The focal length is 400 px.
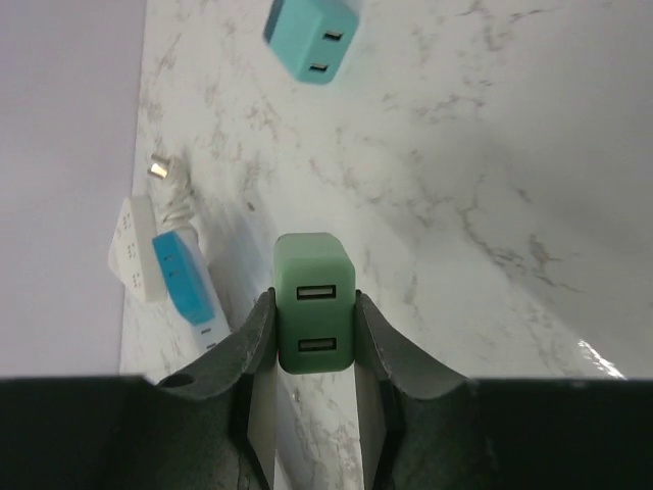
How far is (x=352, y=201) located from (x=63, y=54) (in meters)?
0.462

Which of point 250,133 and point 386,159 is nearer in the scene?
point 386,159

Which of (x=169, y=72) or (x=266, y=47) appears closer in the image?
(x=266, y=47)

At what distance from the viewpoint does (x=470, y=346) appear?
0.176 metres

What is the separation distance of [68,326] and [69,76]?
1.720 feet

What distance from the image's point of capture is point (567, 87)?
0.437 feet

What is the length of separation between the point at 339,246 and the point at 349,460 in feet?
0.595

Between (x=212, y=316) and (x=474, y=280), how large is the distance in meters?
0.200

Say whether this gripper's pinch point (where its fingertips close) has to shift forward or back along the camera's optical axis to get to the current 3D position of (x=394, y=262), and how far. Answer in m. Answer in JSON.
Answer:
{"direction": "forward", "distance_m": 0.058}

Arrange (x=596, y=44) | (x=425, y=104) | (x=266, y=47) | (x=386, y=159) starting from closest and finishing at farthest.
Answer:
(x=596, y=44)
(x=425, y=104)
(x=386, y=159)
(x=266, y=47)

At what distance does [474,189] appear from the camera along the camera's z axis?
16.5 centimetres

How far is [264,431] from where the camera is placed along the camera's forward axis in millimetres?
84

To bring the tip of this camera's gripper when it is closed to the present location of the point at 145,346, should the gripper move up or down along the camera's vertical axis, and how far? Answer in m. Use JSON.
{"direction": "down", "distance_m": 0.160}

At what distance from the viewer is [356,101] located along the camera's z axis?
0.215 metres

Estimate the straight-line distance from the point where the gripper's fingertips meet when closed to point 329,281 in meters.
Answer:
0.022

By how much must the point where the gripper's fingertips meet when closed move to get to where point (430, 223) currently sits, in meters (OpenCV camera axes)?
(0.051, -0.031, 0.037)

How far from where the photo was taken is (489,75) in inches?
6.07

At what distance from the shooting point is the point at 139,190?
2.023 feet

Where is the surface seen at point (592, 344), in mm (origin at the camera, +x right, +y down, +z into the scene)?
(93, 34, 137)

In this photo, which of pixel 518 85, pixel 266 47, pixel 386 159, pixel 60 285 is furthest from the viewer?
pixel 60 285

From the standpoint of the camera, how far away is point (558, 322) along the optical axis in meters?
0.145

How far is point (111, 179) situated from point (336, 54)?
0.535 m

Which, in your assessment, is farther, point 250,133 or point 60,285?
point 60,285

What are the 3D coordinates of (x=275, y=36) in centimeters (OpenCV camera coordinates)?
(-2.7, -11.6, 21.9)

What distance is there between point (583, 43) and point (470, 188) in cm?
6.1

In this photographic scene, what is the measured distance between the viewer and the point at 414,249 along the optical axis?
195 millimetres

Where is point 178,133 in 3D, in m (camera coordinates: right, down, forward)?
(-0.164, -0.126, 0.444)
